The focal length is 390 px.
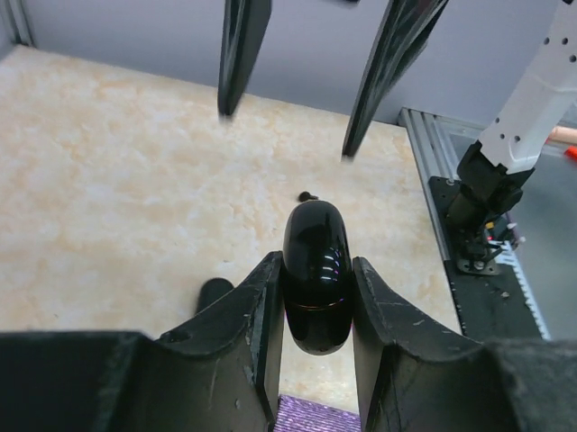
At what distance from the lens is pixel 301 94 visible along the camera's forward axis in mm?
799

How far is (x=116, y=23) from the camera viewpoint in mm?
712

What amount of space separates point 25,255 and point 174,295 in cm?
16.5

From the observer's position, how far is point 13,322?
39.2 centimetres

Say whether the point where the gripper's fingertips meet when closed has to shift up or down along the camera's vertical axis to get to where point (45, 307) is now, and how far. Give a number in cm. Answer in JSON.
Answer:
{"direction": "down", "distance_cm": 7.3}

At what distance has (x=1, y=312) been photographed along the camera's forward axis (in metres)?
0.396

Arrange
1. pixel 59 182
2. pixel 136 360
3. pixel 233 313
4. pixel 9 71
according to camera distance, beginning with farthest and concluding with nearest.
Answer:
pixel 9 71 > pixel 59 182 > pixel 233 313 > pixel 136 360

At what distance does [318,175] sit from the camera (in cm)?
62.0

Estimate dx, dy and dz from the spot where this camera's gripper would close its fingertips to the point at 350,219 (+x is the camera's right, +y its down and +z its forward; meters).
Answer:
(0.081, -0.015, 0.423)

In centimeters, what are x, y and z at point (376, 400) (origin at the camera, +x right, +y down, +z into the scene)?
(1.7, 3.5, 7.3)

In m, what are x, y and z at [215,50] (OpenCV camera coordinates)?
(-0.136, -0.311, 0.740)

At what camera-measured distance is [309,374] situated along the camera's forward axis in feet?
1.348

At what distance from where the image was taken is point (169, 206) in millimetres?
522

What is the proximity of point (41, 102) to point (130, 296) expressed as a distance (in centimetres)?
36.9

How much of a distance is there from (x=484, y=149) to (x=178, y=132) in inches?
17.70

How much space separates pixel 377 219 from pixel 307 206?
46.0cm

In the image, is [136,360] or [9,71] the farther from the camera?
[9,71]

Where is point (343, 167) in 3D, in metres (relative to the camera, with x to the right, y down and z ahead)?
(0.092, -0.080, 0.646)

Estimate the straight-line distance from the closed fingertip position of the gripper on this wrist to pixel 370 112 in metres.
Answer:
0.060

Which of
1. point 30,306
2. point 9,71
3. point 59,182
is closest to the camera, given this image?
point 30,306

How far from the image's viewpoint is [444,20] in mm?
677

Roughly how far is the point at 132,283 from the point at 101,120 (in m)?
0.296

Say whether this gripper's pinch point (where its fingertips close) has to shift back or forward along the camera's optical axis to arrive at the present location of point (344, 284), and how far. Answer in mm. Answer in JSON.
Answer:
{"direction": "back", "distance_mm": 28}

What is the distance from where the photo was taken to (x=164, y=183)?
1.796ft

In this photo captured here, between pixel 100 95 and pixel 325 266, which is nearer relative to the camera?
pixel 325 266

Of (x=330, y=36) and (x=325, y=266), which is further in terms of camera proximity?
(x=330, y=36)

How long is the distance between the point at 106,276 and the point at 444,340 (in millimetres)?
438
